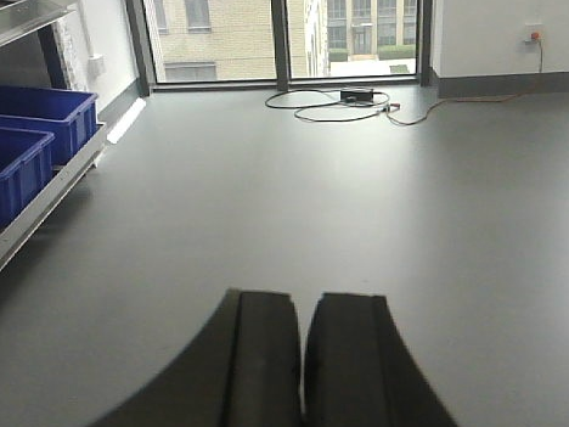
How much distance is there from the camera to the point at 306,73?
332.2 cm

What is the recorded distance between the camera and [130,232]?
6.513 ft

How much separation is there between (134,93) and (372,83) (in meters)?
1.302

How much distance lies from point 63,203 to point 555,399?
173.6 centimetres

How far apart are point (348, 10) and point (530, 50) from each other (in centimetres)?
93.9

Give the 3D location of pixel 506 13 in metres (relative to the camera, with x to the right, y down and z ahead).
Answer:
(1.039, -0.935, 2.791)

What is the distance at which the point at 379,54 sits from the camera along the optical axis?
10.606ft

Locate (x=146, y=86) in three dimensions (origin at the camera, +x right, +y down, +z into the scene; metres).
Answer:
(-0.769, -0.709, 3.340)

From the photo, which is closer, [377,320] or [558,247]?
[377,320]

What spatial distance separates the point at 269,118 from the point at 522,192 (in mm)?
1295

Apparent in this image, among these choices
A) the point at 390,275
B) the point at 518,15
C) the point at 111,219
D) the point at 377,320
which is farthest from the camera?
the point at 518,15

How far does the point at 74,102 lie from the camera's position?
2189 mm

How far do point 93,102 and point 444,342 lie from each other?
4.932ft

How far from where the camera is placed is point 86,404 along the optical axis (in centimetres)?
132.0

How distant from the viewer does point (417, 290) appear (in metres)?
1.607

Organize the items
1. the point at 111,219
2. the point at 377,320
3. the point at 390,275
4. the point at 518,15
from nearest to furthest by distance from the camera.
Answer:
the point at 377,320
the point at 390,275
the point at 111,219
the point at 518,15

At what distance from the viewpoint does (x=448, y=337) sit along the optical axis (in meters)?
1.437

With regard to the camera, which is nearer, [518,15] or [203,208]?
[203,208]

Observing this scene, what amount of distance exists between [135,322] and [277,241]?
51.9 centimetres

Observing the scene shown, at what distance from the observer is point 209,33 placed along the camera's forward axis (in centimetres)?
330.7

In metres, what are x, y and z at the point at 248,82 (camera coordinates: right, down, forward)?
(-0.202, -0.747, 3.379)

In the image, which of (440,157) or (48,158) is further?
(440,157)

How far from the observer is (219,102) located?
125.91 inches
